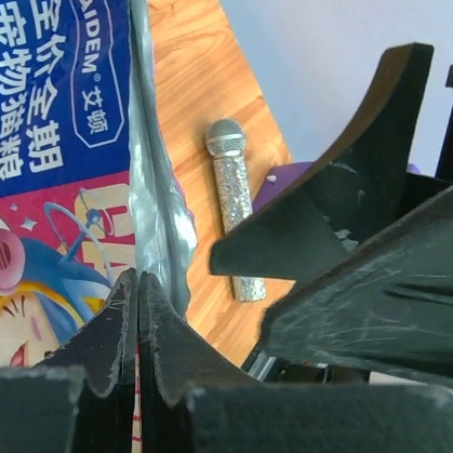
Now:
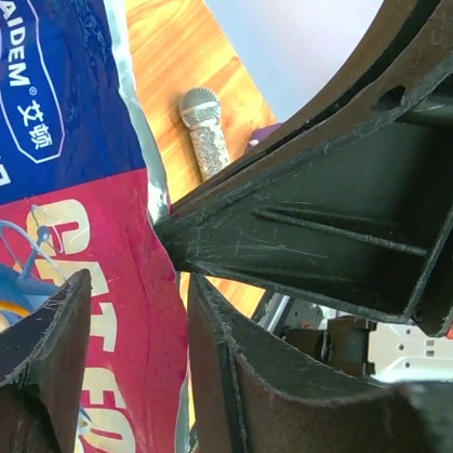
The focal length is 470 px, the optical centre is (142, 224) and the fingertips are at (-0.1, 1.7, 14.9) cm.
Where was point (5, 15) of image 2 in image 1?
[83, 8]
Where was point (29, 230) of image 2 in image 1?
[77, 213]
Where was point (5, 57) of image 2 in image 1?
[83, 49]
